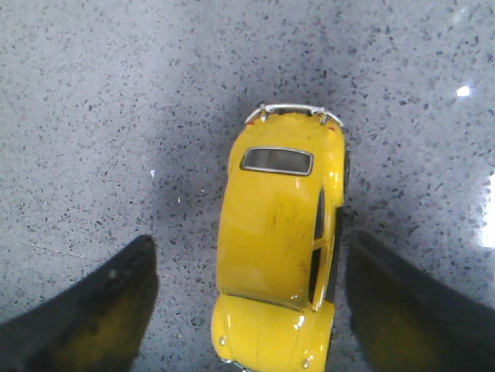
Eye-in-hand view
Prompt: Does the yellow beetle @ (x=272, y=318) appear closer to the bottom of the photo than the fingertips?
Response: Yes.

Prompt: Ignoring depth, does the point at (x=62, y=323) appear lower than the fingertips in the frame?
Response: Yes.

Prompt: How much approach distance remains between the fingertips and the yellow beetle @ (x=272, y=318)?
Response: Approximately 15mm.

